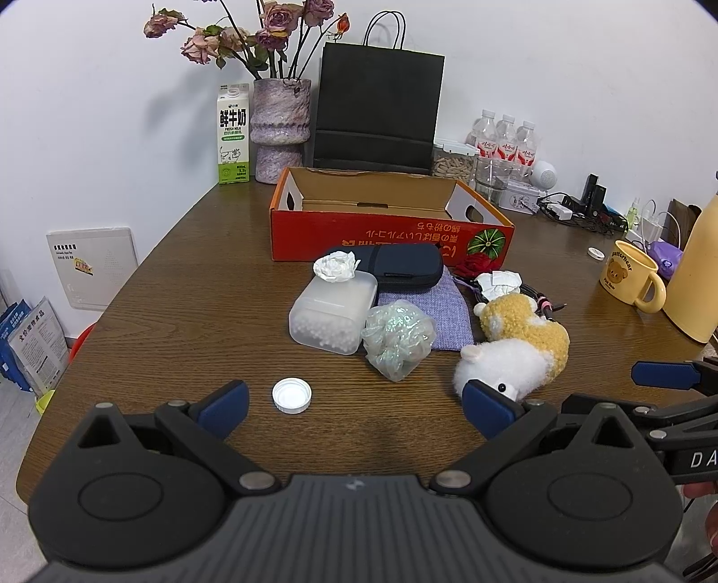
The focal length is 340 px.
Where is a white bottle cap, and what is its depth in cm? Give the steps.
Location: (290, 393)
Opposite edges: (272, 395), (311, 395)
Size in the image = 311 - 272 = 39 px
Real size ≈ 3.1 cm
Distance = focal length · real size / size in the image = 340 · 3.1 / 39 = 27.0 cm
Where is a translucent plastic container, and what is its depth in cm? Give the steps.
Location: (327, 318)
Opposite edges: (298, 298), (365, 317)
Size in the image = √((365 - 298)² + (317 - 298)²) = 70 px
Real size ≈ 6.3 cm
Distance = focal length · real size / size in the image = 340 · 6.3 / 70 = 30.6 cm
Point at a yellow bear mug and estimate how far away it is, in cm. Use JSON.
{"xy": [629, 272], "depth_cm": 41.5}
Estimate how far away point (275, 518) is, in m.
0.048
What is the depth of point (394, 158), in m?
0.689
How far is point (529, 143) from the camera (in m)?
0.733
